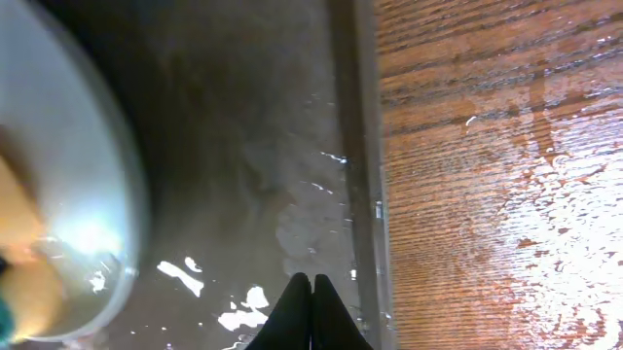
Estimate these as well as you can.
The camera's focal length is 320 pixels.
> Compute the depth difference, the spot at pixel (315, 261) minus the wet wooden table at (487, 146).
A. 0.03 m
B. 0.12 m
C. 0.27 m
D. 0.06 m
A
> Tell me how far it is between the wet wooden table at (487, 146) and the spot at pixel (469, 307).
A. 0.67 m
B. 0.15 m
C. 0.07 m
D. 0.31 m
C
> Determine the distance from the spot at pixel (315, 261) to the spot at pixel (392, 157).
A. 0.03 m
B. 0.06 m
B
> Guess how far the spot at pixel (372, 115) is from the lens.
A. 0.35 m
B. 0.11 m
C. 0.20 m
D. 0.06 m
B
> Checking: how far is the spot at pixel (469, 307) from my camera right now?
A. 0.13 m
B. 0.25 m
A
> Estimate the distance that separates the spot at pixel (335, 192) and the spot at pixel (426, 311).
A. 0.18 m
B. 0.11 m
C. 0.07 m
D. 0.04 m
C
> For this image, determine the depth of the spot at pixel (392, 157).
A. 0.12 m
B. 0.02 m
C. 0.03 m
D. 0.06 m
A
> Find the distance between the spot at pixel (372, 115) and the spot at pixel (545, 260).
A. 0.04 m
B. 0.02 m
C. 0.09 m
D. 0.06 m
C
